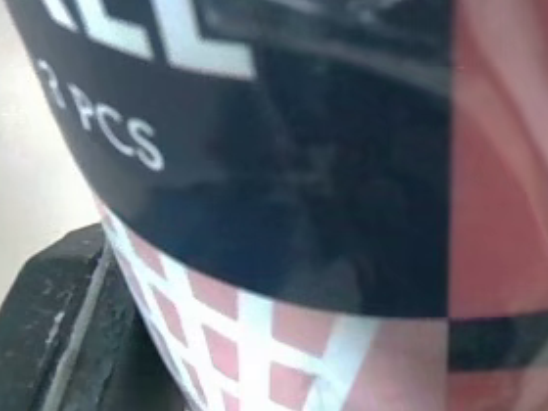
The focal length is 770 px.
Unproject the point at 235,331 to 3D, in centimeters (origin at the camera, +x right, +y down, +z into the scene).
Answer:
(-0.3, 0.9, 5.6)

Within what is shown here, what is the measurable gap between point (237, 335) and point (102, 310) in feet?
0.056

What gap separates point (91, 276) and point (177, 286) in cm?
1.7

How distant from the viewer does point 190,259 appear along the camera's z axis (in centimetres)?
5.5

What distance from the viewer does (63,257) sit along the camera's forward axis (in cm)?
7.4

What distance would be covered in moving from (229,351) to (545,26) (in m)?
0.032

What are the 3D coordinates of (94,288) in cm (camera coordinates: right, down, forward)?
(-1.6, 0.7, 7.0)

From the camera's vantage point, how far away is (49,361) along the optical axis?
6.3 cm

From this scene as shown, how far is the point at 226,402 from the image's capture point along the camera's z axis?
62 mm

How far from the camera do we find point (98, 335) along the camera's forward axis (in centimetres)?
6.7

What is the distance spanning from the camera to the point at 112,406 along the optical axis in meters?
0.063

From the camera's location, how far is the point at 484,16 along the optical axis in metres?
0.040

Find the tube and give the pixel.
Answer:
[439,83]

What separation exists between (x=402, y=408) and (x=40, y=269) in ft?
0.117

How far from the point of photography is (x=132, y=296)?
0.231 feet
